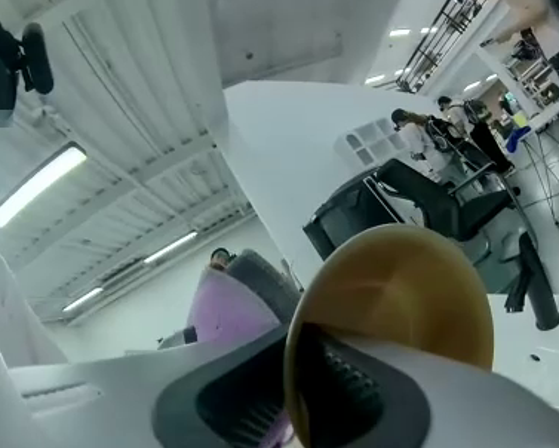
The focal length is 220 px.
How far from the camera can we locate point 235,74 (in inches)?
208.78

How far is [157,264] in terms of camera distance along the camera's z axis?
193.29 inches

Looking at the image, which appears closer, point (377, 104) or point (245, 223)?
point (377, 104)

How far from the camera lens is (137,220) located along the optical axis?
3.386 meters

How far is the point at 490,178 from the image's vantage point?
8.886 ft

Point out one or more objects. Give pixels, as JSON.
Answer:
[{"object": "tan bowl", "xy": [402, 290]}]

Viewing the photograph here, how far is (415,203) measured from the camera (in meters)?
1.412

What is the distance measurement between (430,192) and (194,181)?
10.610ft

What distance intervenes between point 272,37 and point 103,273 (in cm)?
657.2

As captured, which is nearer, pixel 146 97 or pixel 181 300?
pixel 146 97

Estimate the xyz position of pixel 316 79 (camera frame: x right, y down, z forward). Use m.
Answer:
(1.174, -4.830, 6.597)

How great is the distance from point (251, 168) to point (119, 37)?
1506mm

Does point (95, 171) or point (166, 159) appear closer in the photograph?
point (95, 171)

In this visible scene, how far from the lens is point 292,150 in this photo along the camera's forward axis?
293.8 cm

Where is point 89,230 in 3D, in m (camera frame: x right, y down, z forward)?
(-2.781, 0.121, 2.794)

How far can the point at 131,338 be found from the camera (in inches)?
179.12

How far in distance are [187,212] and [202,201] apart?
35.9cm

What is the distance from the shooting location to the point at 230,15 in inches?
143.26
